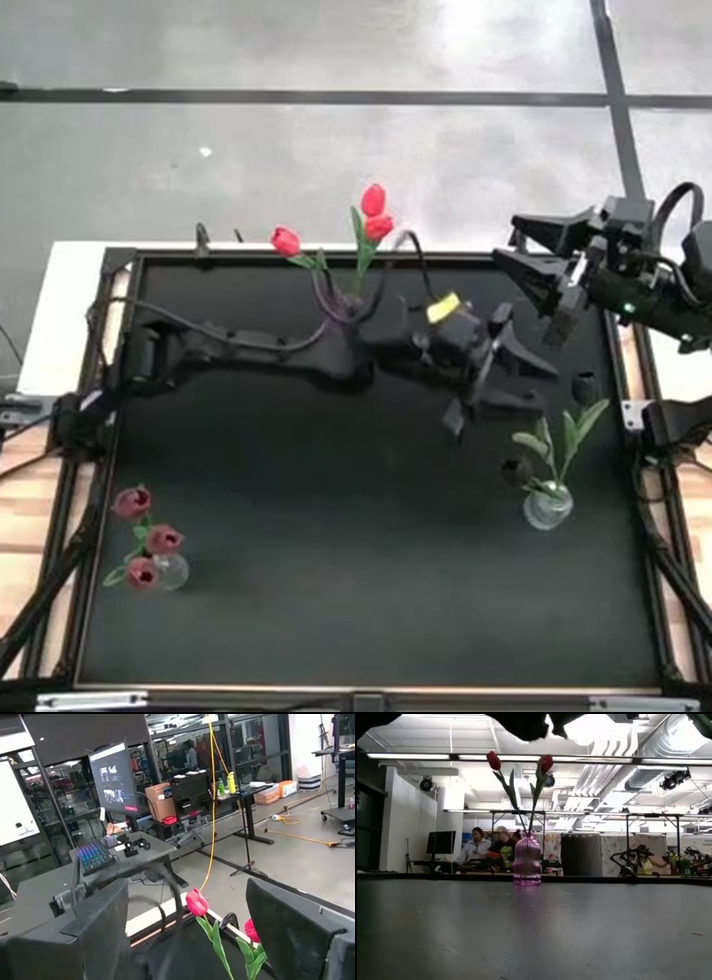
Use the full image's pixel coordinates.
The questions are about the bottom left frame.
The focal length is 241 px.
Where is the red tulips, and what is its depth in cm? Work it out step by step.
Pixel: (196, 903)
Edge pixels: (188, 892), (205, 915)
Apparent span = sqrt((205 - 188)^2 + (915 - 892)^2) = 29 px
Real span ≈ 5.1 cm
Depth = focal length * real span / apparent span = 241 * 5.1 / 29 = 42.4 cm
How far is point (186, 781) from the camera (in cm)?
247.0
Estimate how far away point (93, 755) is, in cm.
131.4
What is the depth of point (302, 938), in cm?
6.9
